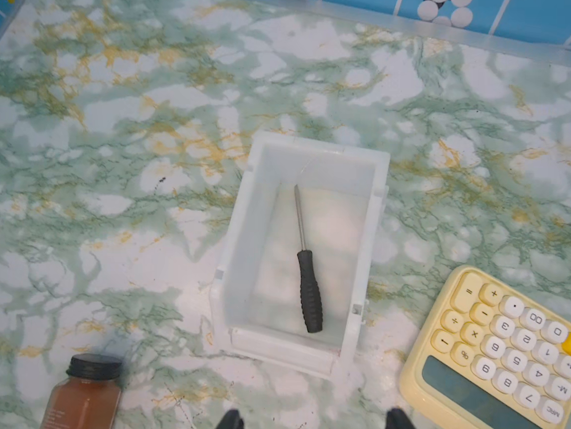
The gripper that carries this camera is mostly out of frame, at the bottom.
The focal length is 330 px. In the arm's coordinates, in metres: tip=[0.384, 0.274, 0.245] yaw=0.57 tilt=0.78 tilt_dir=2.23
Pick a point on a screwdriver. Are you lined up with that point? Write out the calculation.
Screwdriver: at (310, 297)
Spot straight below the gripper: (321, 374)
Offset right in the image ≈ -0.009 m
Offset up in the image ≈ 0.063 m
Image right, in the arm's axes = (cos(yaw), sin(yaw)) = (cos(0.57), sin(0.57)) = (0.842, 0.540)
Image up, in the arm's axes = (-sin(yaw), cos(yaw)) = (-0.540, 0.842)
Move = offset right × image right + offset up × image up = -0.009 × (0.842, 0.540) + 0.063 × (-0.540, 0.842) = (-0.042, 0.048) m
Target = tip + move = (0.384, 0.274) + (-0.042, 0.048) = (0.342, 0.322) m
Distance to move = √((-0.042)² + 0.048²) = 0.064 m
Lined up (within 0.02 m)? 0.064 ≥ 0.02, so no
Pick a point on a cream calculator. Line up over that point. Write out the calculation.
Cream calculator: at (496, 375)
Spot straight below the gripper: (321, 374)
Offset right in the image ≈ 0.146 m
Offset up in the image ≈ -0.002 m
Image right, in the arm's axes = (cos(yaw), sin(yaw)) = (cos(0.57), sin(0.57)) = (0.842, 0.540)
Image up, in the arm's axes = (-sin(yaw), cos(yaw)) = (-0.540, 0.842)
Move = offset right × image right + offset up × image up = 0.146 × (0.842, 0.540) + (-0.002) × (-0.540, 0.842) = (0.124, 0.077) m
Target = tip + move = (0.384, 0.274) + (0.124, 0.077) = (0.508, 0.351) m
Distance to move = √(0.124² + 0.077²) = 0.146 m
Lined up already (within 0.02 m)? 0.146 ≥ 0.02, so no
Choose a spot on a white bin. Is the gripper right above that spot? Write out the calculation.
White bin: at (237, 255)
Spot straight below the gripper: (321, 374)
Offset right in the image ≈ -0.068 m
Offset up in the image ≈ 0.090 m
Image right, in the arm's axes = (cos(yaw), sin(yaw)) = (cos(0.57), sin(0.57)) = (0.842, 0.540)
Image up, in the arm's axes = (-sin(yaw), cos(yaw)) = (-0.540, 0.842)
Move = offset right × image right + offset up × image up = -0.068 × (0.842, 0.540) + 0.090 × (-0.540, 0.842) = (-0.106, 0.039) m
Target = tip + move = (0.384, 0.274) + (-0.106, 0.039) = (0.278, 0.313) m
Distance to move = √((-0.106)² + 0.039²) = 0.113 m
Lined up (within 0.02 m)? 0.113 ≥ 0.02, so no
